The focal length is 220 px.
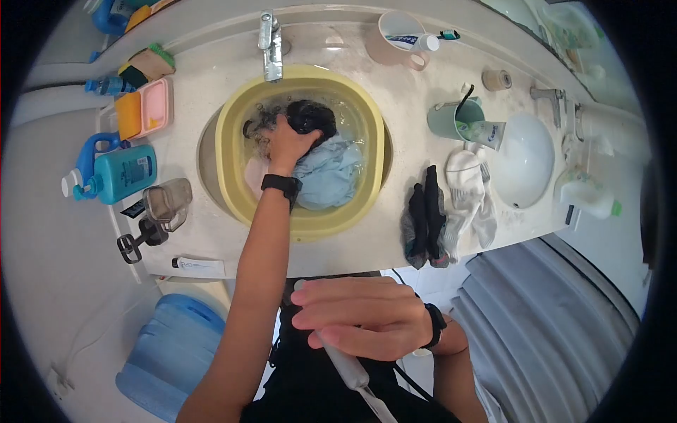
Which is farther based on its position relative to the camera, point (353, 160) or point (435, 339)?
point (353, 160)

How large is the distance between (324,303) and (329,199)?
338 mm

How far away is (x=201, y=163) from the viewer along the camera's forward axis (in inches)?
17.22

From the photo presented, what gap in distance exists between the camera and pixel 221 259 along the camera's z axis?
1.586 ft

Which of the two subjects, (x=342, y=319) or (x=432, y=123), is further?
(x=432, y=123)

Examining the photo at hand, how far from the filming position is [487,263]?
124.5cm

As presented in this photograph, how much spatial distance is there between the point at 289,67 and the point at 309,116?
11.6cm

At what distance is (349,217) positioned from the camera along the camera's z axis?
0.467 meters

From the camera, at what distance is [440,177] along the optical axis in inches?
17.58

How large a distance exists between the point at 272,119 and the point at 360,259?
0.380m

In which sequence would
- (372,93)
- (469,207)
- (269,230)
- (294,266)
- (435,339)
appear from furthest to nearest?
(294,266) > (469,207) > (372,93) > (269,230) > (435,339)

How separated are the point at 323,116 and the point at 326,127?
25mm

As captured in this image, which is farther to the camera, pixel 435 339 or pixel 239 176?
pixel 239 176

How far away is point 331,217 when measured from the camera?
1.601 ft

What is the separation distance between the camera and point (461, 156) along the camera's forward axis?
1.325 feet

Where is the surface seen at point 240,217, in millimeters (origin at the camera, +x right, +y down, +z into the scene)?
(-188, 7, 444)

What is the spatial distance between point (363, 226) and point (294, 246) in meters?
0.161

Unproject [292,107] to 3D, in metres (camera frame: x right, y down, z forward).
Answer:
(-0.074, -0.225, 0.413)

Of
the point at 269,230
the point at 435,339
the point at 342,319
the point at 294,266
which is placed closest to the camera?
the point at 342,319

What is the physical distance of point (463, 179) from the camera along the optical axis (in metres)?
0.403

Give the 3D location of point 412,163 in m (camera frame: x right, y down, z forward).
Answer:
(0.182, -0.111, 0.431)

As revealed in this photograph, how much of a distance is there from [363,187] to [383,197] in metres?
0.051

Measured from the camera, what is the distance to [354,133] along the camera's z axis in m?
0.445
